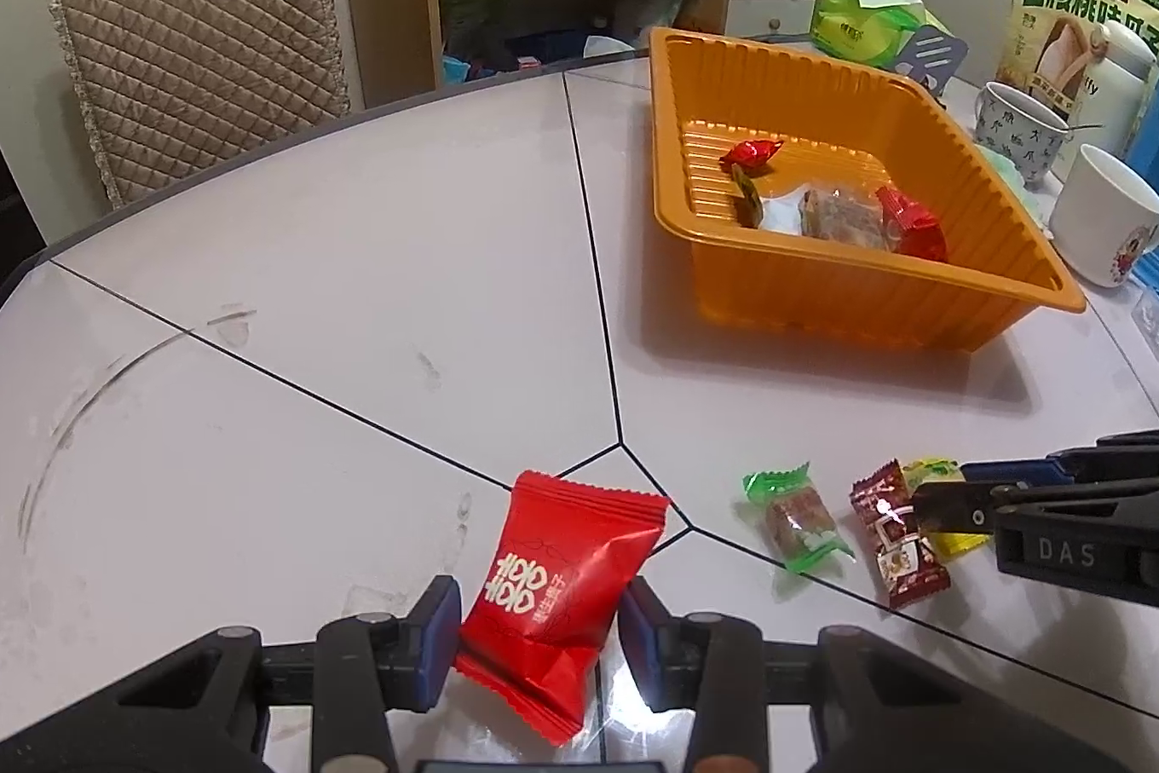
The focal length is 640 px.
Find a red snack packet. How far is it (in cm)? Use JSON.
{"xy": [573, 544], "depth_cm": 14.6}
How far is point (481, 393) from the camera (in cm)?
26.4
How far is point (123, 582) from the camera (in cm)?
20.8
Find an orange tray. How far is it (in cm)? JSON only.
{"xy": [848, 124], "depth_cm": 39.6}
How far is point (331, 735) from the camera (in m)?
0.067
